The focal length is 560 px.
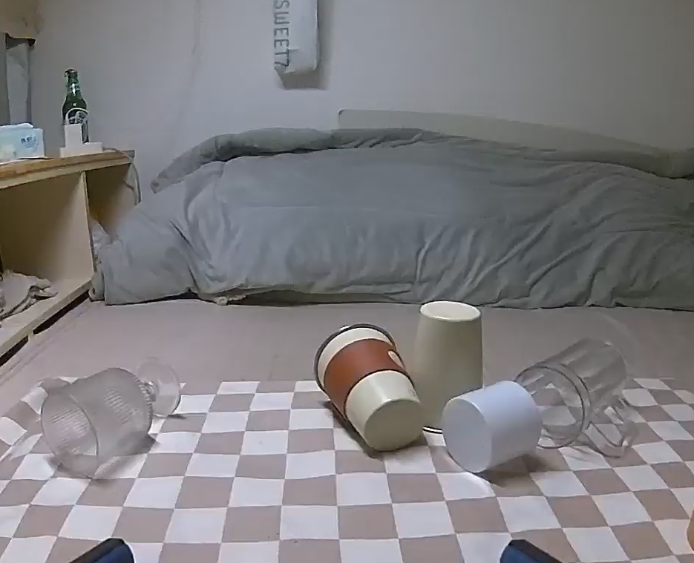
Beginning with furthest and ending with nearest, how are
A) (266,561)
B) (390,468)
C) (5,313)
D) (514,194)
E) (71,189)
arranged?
(514,194) > (71,189) > (5,313) > (390,468) > (266,561)

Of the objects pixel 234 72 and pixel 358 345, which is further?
pixel 234 72

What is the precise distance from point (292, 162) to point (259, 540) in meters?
1.070

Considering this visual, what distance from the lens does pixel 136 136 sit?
56.45 inches

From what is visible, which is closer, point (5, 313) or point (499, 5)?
point (5, 313)

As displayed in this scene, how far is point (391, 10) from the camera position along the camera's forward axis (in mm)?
1399

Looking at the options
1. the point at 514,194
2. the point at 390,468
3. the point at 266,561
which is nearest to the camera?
the point at 266,561

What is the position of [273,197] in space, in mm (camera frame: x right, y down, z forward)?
(-154, -183, 1179)

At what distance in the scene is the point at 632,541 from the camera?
0.326 m

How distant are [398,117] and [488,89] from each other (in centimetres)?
27.2

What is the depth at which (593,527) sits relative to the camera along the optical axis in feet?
1.130

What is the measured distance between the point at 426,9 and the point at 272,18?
41.0 cm

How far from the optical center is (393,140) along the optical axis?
1.415 metres

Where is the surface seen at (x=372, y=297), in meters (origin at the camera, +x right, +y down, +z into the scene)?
(0.053, 0.033, 1.133)

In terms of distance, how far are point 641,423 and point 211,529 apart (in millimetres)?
422

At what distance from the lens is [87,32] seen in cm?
135.0

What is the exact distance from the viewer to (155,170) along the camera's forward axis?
1.463 m

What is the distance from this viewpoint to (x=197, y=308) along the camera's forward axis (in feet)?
3.523

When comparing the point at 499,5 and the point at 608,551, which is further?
the point at 499,5

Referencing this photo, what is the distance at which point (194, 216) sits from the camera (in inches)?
44.03

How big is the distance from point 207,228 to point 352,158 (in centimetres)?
41.1

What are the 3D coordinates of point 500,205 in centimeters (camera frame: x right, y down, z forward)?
(35.0, -18.5, 124.3)

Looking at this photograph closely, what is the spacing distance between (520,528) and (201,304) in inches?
34.54
